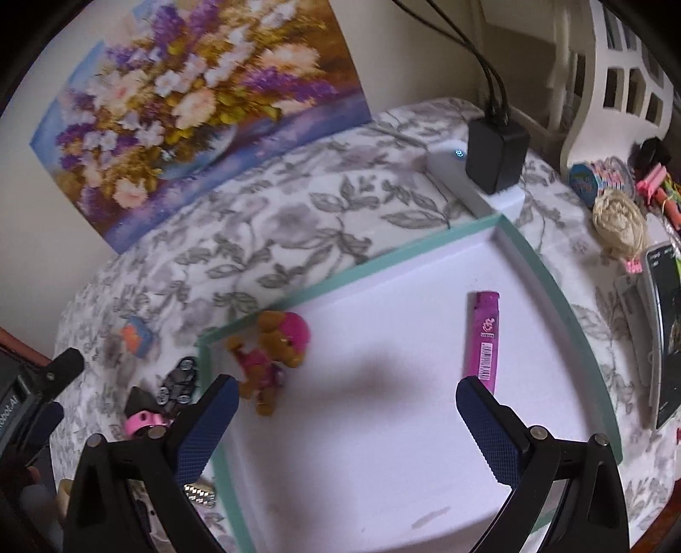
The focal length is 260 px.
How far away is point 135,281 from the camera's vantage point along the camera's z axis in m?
0.348

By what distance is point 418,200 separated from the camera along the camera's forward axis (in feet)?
0.824

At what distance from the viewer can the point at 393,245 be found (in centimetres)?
23.6

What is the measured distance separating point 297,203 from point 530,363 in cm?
29.0

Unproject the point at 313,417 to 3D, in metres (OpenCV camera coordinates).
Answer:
(-0.024, 0.090, 0.185)

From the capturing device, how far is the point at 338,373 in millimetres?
195

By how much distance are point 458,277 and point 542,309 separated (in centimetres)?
7.9

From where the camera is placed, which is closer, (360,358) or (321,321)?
(360,358)

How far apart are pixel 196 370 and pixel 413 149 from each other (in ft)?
1.178

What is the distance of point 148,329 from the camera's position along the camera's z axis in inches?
10.89

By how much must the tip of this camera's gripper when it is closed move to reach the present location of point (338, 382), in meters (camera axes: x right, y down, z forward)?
(-0.006, 0.027, 0.063)

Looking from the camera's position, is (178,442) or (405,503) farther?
(405,503)

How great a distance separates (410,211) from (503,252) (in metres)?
0.101

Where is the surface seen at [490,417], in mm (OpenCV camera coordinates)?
(50, 41, 74)

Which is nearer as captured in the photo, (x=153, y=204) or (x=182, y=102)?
(x=182, y=102)

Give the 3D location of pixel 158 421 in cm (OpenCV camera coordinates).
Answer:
(-18.8, 12.3, 19.2)

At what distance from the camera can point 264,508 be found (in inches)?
6.23

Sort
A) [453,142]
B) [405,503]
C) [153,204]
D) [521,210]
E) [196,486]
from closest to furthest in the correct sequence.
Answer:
[405,503] → [196,486] → [521,210] → [453,142] → [153,204]

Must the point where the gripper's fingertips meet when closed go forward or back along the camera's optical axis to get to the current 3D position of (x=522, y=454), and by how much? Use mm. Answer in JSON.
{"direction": "back", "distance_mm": 75}

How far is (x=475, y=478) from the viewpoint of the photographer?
134 millimetres

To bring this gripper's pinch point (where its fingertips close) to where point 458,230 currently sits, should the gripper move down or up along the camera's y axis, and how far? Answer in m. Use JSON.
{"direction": "up", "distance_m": 0.092}

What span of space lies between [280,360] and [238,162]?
344 mm

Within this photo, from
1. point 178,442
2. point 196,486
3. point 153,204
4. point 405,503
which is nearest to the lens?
point 178,442

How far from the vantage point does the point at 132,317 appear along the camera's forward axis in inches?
11.20

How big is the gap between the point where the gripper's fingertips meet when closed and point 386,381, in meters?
0.066

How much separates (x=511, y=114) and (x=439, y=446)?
0.491 m

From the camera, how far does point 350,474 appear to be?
15.9 centimetres
